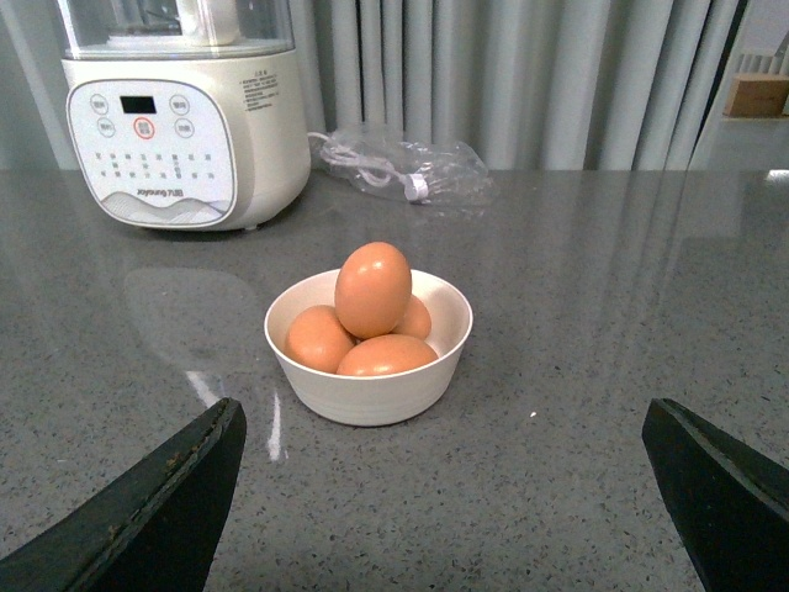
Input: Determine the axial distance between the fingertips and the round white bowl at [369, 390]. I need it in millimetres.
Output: Approx. 107 mm.
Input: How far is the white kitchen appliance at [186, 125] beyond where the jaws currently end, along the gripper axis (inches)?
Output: The white kitchen appliance at [186, 125] is 13.8 in ahead.
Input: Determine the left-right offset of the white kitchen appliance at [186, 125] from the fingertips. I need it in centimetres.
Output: Looks like 18.4 cm to the left.
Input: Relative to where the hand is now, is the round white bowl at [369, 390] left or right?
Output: From what I can see, left.
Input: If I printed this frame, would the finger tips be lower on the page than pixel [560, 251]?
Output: Yes.
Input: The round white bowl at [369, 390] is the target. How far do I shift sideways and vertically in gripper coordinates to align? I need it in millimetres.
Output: Aligning the claw with the round white bowl at [369, 390] in the tool frame takes 21 mm to the left and 85 mm down.
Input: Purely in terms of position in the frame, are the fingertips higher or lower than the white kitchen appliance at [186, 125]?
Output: In the frame, the fingertips appear lower than the white kitchen appliance at [186, 125].
